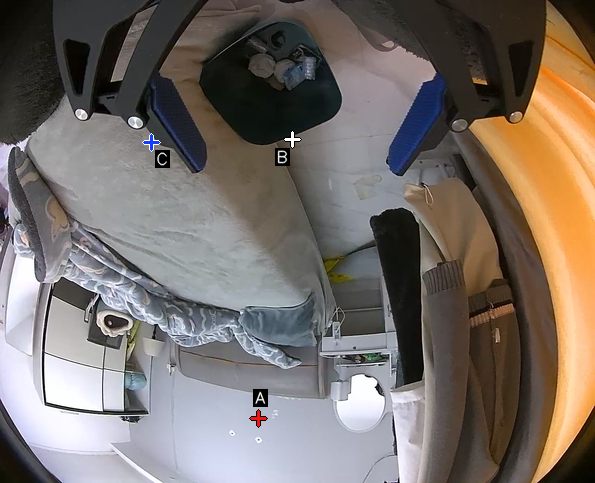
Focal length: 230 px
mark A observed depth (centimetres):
161.9
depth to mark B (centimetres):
75.9
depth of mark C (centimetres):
25.8
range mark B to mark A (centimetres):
225.0
